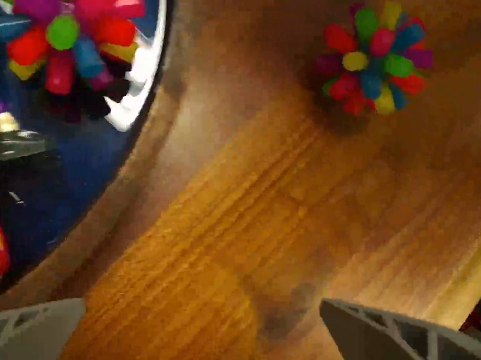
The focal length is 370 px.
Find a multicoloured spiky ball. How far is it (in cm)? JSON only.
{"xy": [374, 65], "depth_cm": 21.2}
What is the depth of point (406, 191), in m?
0.281
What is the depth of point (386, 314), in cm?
8.8
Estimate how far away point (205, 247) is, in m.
0.244
